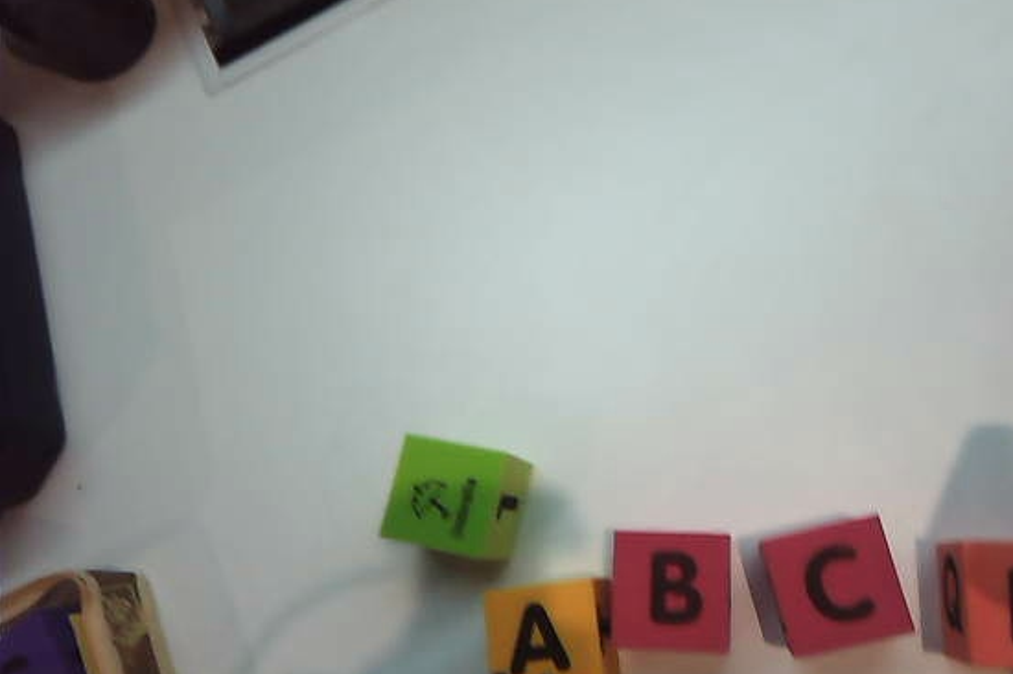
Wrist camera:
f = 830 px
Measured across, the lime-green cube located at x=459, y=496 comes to 2.5 inches.
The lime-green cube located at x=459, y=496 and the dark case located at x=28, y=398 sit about 10.5 inches from each other.
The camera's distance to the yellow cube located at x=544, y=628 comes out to 14.4 inches.
